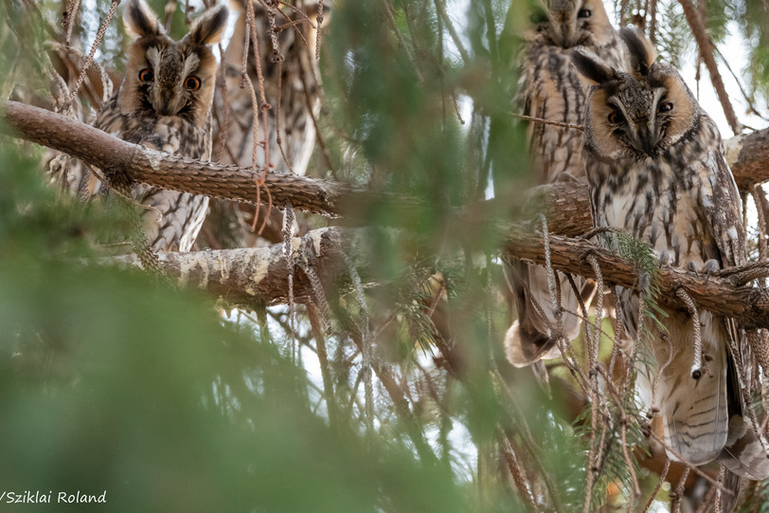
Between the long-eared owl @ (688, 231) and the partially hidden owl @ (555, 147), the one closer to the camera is the long-eared owl.
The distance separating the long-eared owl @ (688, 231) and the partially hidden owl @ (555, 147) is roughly 19 cm.
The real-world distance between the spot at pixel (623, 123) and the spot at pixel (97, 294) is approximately 56 cm.
